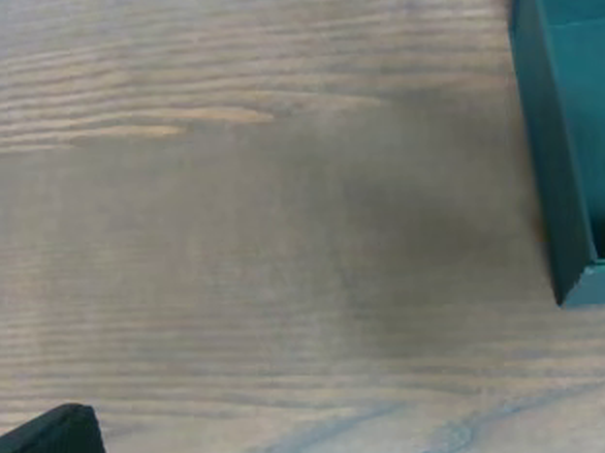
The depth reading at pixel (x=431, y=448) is 31.6 centimetres.
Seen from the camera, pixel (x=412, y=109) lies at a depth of 38.1 centimetres.
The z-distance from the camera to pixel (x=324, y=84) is 40.2 centimetres.
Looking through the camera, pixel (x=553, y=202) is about 30.8 centimetres away.
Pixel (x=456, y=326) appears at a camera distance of 33.2 centimetres.
